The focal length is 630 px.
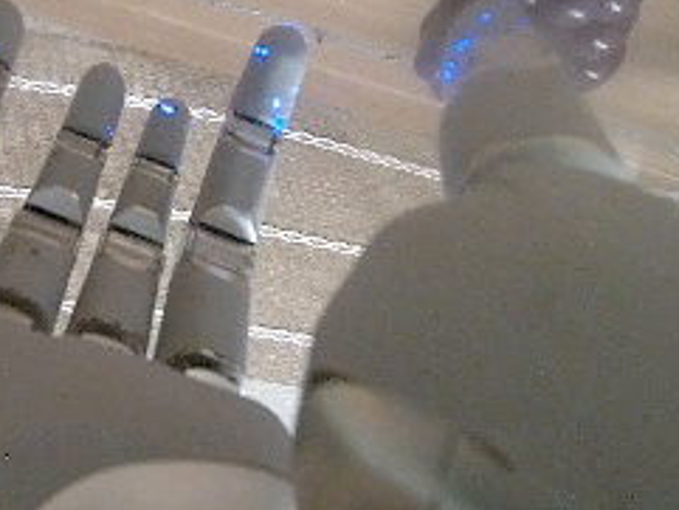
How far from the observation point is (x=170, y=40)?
557 millimetres

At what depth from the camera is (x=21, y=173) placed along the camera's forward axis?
58.7cm

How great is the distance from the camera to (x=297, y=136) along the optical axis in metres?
0.73

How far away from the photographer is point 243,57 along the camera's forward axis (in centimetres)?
56.9

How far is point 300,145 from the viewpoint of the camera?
73.5cm

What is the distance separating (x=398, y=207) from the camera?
2.651 ft
